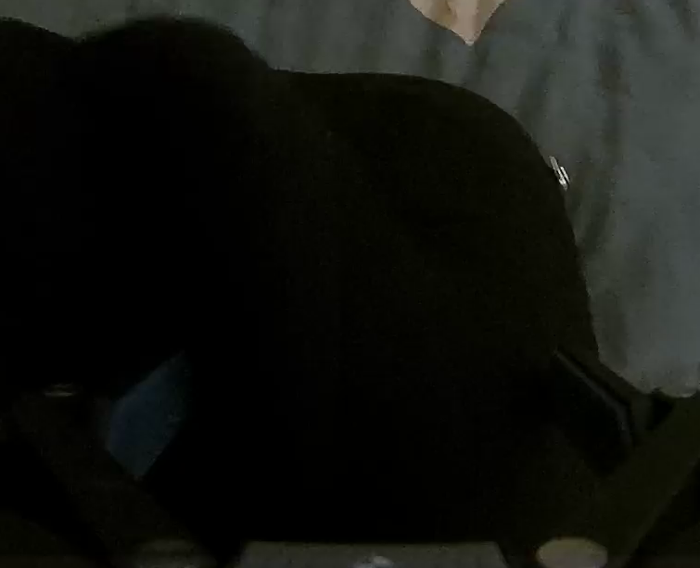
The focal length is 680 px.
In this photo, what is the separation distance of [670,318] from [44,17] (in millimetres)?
368

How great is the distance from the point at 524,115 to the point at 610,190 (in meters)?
0.052

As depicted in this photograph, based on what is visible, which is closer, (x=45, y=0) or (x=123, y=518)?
(x=123, y=518)

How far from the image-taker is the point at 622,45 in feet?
0.989

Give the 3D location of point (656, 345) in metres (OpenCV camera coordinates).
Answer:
(0.114, 0.025, 0.240)

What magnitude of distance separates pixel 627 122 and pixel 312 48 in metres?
0.156

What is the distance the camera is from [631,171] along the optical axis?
0.272 meters

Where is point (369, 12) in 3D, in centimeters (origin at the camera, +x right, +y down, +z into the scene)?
(1.0, -13.7, 33.1)

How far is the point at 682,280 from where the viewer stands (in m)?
0.249

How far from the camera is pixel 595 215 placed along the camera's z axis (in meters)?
0.267

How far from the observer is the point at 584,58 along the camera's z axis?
300 mm

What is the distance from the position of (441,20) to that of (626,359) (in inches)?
7.43

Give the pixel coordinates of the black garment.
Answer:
(240, 218)

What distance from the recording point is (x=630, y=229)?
0.262 m

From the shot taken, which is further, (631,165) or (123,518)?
(631,165)

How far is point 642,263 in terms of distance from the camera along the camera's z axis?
10.02 inches

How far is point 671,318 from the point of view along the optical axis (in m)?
0.244
